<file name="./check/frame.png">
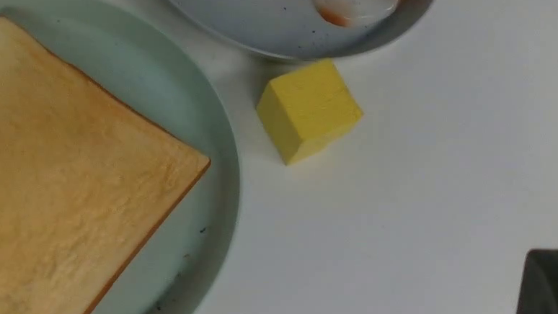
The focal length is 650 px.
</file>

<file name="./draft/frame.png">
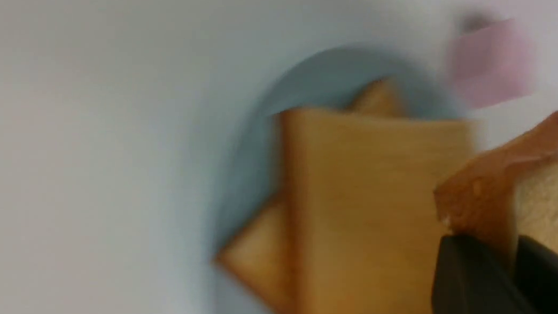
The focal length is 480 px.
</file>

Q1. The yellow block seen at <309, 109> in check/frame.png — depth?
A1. 30.3 centimeters.

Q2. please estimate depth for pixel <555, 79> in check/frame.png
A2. 38.5 centimeters.

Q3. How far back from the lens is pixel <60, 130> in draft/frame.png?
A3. 17.1 centimeters.

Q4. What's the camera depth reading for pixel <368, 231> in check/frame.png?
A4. 32.7 centimeters.

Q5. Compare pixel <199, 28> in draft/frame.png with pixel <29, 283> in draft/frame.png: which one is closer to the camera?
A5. Pixel <29, 283> in draft/frame.png.

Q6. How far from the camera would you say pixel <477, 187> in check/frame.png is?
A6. 34.9 centimeters.

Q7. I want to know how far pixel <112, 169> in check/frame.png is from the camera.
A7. 29.1 centimeters.

